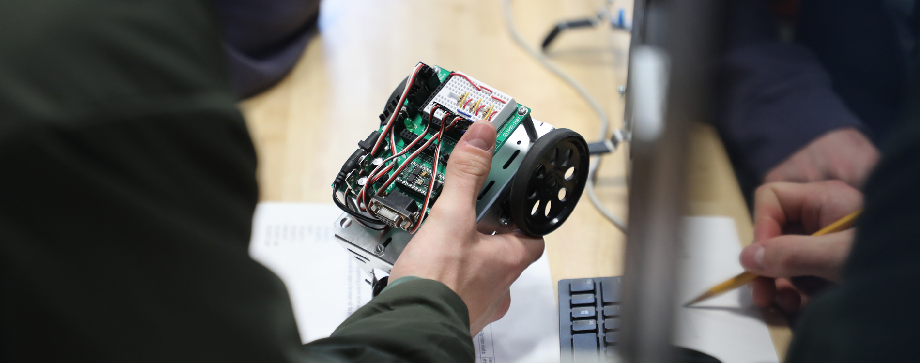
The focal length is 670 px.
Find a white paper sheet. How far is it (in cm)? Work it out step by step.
Position in the image: (308, 264)
Opposite edges: (273, 203), (341, 321)
Size in pixels = √((341 − 273)² + (321 − 203)²) = 136 px
Physical size ≈ 11.3 cm
Distance from the camera = focal length × physical size ÷ size in pixels = 670 × 11.3 ÷ 136 = 55.7 cm
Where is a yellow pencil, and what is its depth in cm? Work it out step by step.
Position in the image: (750, 276)
Opposite edges: (683, 305), (860, 211)
Size in pixels = √((860 − 683)² + (305 − 211)²) = 200 px
Physical size ≈ 12.1 cm
Distance from the camera = focal length × physical size ÷ size in pixels = 670 × 12.1 ÷ 200 = 40.5 cm
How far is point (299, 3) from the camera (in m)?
0.713
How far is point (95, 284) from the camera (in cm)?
22.5
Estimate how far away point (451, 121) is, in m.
0.453
